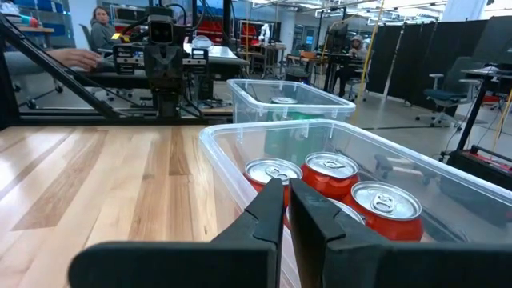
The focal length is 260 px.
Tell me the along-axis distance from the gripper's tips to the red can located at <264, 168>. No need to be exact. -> 12 centimetres.
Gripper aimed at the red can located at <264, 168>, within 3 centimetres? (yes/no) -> No.
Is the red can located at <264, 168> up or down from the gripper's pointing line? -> Down.
